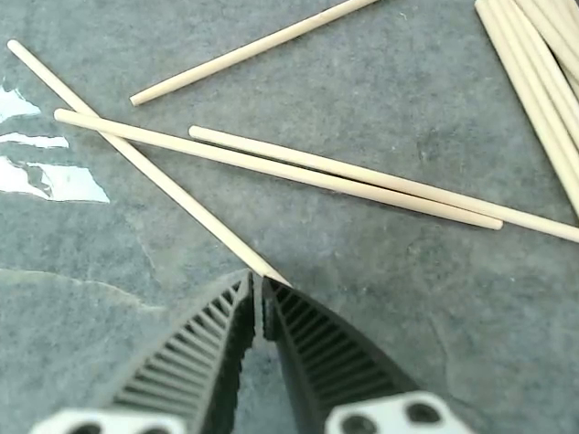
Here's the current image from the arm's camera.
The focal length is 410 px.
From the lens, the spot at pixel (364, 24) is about 21.2 cm away.
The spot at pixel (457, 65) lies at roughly 20.2 cm from the camera.
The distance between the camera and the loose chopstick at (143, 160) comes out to 17.9 cm.
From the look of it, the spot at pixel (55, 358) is 15.4 cm from the camera.
